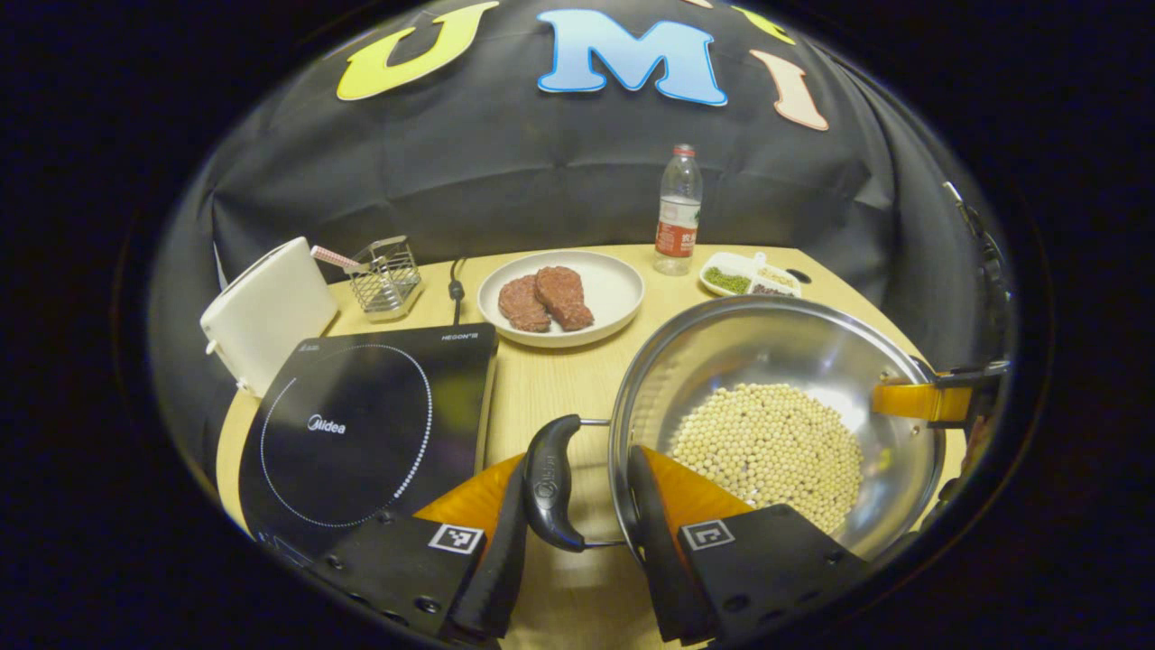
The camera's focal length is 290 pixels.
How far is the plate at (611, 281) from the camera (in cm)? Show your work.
True size ≈ 21.3 cm
Edges: (477, 298), (642, 298)
Size in pixels = 642 - 477 = 165 px
Distance from the camera = focal length × true size / size in pixels = 290 × 21.3 / 165 = 37.4 cm
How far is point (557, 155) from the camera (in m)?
0.41
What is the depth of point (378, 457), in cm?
14.2
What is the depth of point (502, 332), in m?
0.30
